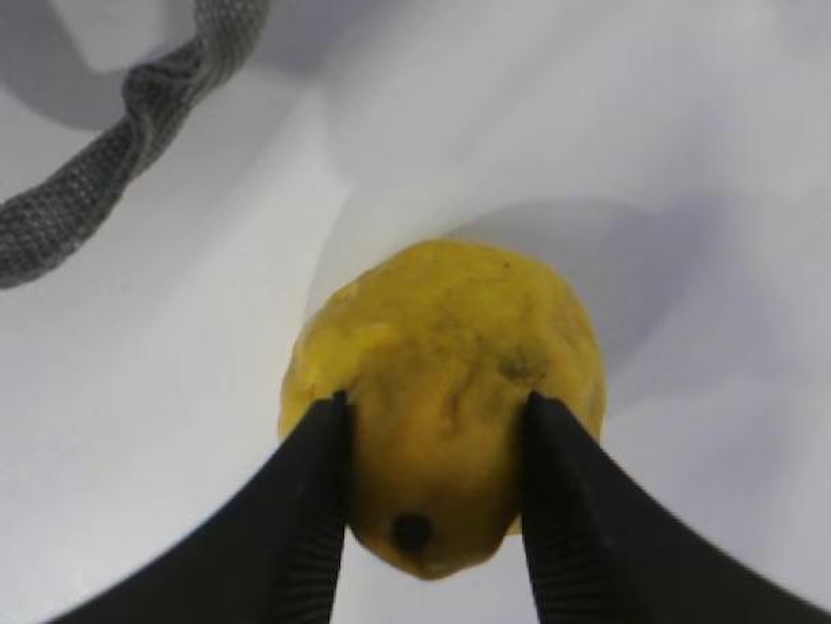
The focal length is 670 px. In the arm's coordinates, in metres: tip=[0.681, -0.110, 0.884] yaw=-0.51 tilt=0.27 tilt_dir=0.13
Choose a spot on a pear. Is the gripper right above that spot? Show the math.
Pear: pixel (444, 390)
Going straight down, the gripper lands at: (434, 444)
Offset right in the image ~ 0.000 m
Offset up in the image ~ 0.012 m
Image right, in the arm's axes = (cos(yaw), sin(yaw)) = (cos(-0.51), sin(-0.51)) = (0.873, -0.488)
Image up, in the arm's axes = (-sin(yaw), cos(yaw)) = (0.488, 0.873)
Move = offset right * image right + offset up * image up = 0.000 * (0.873, -0.488) + 0.012 * (0.488, 0.873) = (0.006, 0.010) m
New position = tip + move = (0.681, -0.110) + (0.006, 0.010) = (0.687, -0.100) m
Length of the move = sqrt(0.006**2 + 0.010**2) = 0.012 m
Lined up (within 0.02 m)? 0.012 < 0.02, so yes
